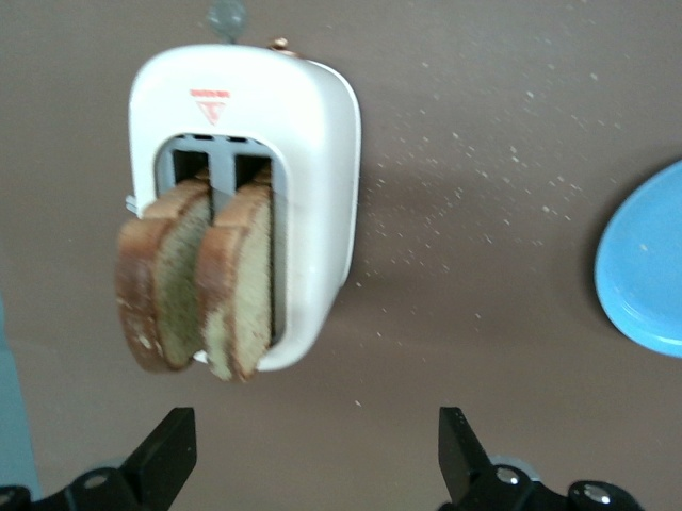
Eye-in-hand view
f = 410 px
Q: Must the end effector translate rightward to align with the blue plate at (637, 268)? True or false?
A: True.
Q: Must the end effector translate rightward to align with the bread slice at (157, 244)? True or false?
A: False.
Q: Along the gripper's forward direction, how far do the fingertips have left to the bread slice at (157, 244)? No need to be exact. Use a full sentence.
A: In the pointing direction, the distance still to close between the jaws and the bread slice at (157, 244) is 5 centimetres.
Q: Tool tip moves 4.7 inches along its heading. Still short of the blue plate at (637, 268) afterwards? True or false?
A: True.
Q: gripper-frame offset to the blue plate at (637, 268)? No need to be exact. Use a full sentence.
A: In the end effector's own frame, reaching the blue plate at (637, 268) takes a move of 29 centimetres right, 3 centimetres up and 23 centimetres forward.
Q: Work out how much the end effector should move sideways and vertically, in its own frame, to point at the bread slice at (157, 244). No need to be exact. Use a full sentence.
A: The in-plane displacement from the gripper axis to the bread slice at (157, 244) amounts to 9 centimetres left and 7 centimetres up.
